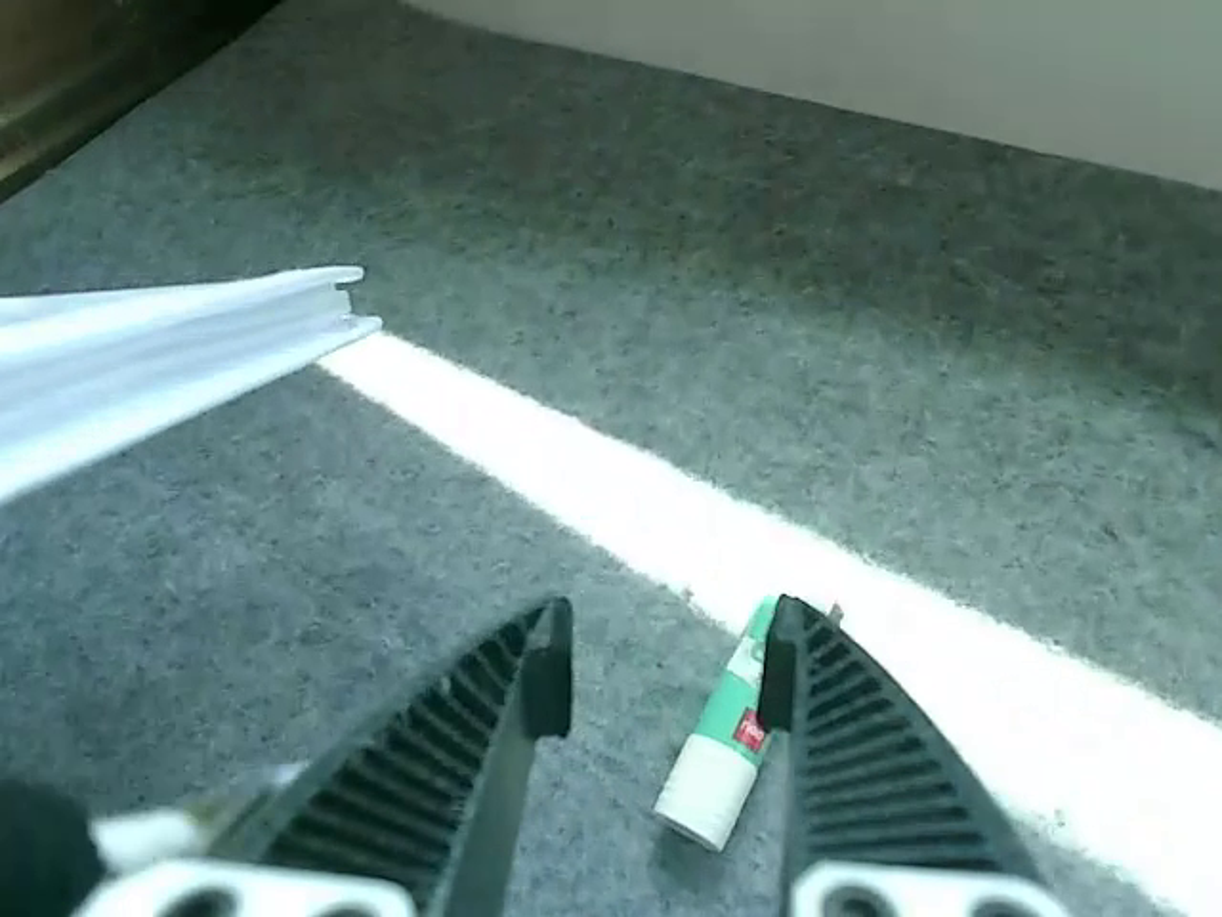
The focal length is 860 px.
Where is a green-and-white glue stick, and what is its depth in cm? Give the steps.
Location: (722, 755)
Opposite edges: (704, 705), (766, 733)
Size in the image = √((766 - 704)² + (733 - 705)²) = 68 px
Actual size ≈ 1.7 cm
Depth = focal length × actual size / size in the image = 860 × 1.7 / 68 = 21.5 cm
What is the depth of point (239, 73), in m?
0.509
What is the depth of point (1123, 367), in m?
0.280
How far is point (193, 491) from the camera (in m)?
0.325
